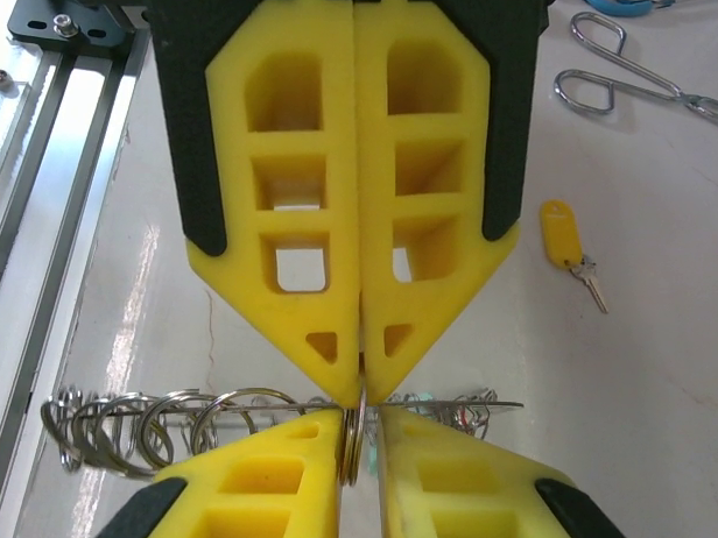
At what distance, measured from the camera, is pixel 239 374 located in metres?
0.233

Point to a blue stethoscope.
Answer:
(624, 1)

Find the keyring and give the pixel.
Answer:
(160,420)

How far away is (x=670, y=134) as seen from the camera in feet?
1.102

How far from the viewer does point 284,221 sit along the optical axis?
0.068m

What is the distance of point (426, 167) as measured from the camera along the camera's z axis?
0.246 ft

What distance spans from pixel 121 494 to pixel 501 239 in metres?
0.217

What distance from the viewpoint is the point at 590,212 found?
0.987ft

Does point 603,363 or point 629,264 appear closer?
point 603,363

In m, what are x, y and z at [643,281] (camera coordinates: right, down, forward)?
(0.180, 0.008, 0.289)

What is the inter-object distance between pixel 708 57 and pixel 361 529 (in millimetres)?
439

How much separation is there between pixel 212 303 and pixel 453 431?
0.190m

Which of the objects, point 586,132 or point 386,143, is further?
point 586,132

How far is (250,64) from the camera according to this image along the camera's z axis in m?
0.061

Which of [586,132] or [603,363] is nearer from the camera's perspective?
[603,363]

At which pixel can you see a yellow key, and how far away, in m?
(562, 233), 0.286 m

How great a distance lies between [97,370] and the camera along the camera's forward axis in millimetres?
224

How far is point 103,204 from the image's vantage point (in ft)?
0.835

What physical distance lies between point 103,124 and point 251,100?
258 millimetres

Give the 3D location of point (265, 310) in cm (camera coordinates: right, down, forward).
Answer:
(-1.5, 0.6, 7.1)
